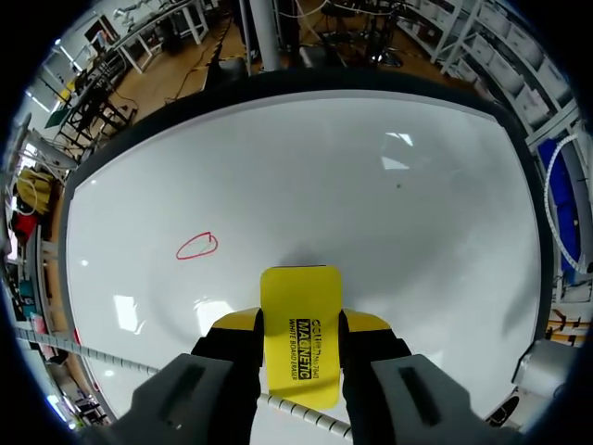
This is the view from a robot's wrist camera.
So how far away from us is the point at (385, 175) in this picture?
approx. 16.1 centimetres
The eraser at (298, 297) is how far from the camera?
approx. 10.0 centimetres
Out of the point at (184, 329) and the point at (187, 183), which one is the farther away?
the point at (187, 183)
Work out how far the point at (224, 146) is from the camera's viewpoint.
approx. 17.2 centimetres
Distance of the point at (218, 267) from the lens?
approx. 15.2 centimetres
